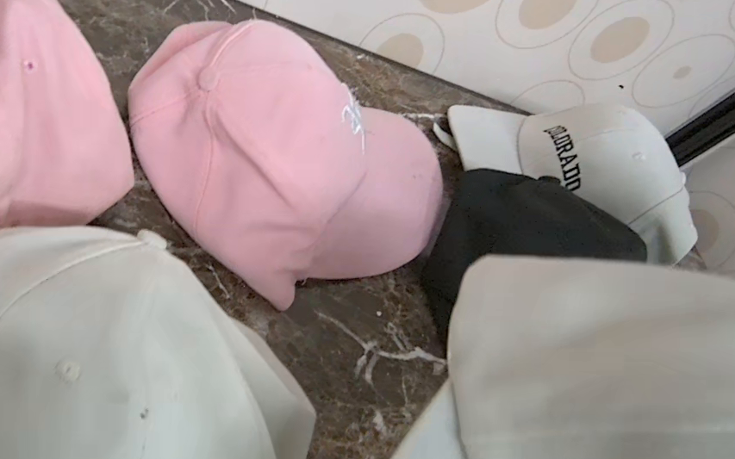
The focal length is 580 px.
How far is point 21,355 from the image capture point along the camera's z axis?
19.0cm

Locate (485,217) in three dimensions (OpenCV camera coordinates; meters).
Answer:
(0.079, -0.008, 0.466)

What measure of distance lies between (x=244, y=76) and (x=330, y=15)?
12.01 inches

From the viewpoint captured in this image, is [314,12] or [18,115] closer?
[18,115]

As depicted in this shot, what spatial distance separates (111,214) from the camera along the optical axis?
33.6 centimetres

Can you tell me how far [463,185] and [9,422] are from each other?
365 millimetres

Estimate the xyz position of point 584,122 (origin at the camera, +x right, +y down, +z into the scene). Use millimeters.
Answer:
(194, -96, 631)

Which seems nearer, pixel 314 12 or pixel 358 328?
pixel 358 328

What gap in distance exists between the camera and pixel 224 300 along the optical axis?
359 mm

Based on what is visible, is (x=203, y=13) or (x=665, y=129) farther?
(x=665, y=129)

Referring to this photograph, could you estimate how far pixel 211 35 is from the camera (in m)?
0.380

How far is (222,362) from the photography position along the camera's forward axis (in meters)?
0.253

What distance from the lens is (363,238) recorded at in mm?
437

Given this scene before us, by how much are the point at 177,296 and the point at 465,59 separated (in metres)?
0.564

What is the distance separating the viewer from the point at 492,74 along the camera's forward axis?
0.755 m

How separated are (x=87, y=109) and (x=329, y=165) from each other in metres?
0.152

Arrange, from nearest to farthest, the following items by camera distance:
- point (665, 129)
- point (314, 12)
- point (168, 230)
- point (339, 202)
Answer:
1. point (168, 230)
2. point (339, 202)
3. point (314, 12)
4. point (665, 129)

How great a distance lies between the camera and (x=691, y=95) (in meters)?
0.867

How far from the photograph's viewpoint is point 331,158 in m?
0.373

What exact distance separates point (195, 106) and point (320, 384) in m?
0.184

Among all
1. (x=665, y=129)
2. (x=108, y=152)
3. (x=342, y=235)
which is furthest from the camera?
(x=665, y=129)

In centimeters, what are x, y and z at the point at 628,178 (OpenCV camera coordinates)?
(21.1, -4.1, 58.0)

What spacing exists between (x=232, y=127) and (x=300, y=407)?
6.23 inches
